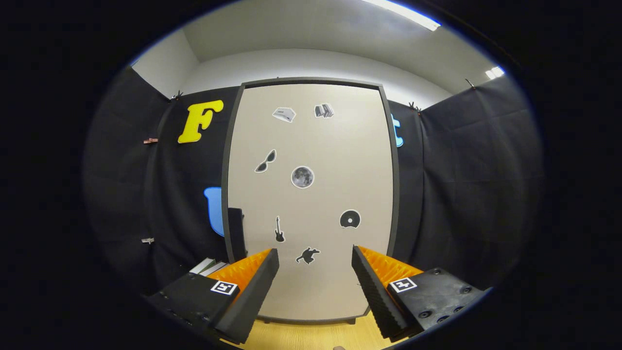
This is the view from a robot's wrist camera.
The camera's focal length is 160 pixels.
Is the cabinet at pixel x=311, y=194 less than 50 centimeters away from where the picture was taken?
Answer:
yes
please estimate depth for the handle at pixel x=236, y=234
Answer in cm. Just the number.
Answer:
24.3
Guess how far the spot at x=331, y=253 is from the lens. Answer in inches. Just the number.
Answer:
10.3
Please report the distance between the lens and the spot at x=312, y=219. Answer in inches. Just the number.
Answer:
10.5
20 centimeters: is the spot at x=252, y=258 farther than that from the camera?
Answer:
no
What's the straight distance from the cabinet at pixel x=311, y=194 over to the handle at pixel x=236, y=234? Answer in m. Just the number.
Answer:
0.157
